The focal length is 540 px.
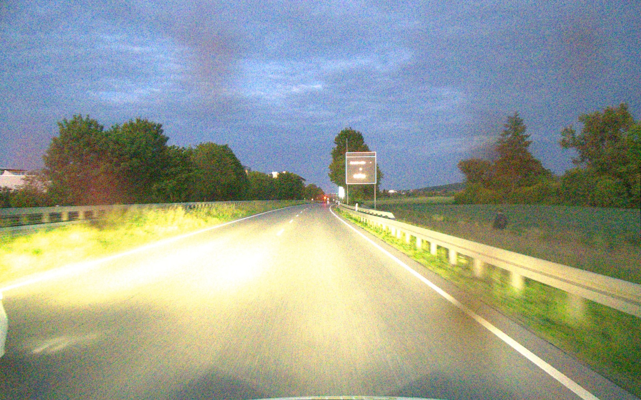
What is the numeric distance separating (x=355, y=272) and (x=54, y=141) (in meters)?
51.3

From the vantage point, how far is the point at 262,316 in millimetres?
7047

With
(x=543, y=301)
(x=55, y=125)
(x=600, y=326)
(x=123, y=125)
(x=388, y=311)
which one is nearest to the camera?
(x=600, y=326)

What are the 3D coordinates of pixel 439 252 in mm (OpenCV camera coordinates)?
(3168, 1476, 15059)

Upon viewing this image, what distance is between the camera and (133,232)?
60.3ft

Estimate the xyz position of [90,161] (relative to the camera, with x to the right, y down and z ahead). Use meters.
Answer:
(-22.65, -3.24, 52.00)

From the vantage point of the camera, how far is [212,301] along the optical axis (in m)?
7.98

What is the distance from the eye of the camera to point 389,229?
2373 centimetres

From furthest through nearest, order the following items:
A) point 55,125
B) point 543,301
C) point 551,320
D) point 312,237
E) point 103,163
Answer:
point 55,125 > point 103,163 > point 312,237 > point 543,301 > point 551,320

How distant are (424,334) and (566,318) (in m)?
2.13

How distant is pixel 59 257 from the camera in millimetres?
11747

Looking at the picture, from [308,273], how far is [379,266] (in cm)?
190

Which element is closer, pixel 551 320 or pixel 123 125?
pixel 551 320

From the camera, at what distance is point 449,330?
6.34 meters

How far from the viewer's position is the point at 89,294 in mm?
8437

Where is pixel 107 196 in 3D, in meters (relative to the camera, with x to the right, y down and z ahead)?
(-22.24, 0.01, 54.78)

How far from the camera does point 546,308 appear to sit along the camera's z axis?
7.53 m

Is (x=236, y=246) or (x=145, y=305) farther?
(x=236, y=246)

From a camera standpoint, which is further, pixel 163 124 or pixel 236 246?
pixel 163 124

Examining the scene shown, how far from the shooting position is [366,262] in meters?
13.0

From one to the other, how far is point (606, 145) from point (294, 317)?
82446 millimetres

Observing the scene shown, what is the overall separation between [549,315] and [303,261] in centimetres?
683

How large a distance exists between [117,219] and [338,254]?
909 centimetres
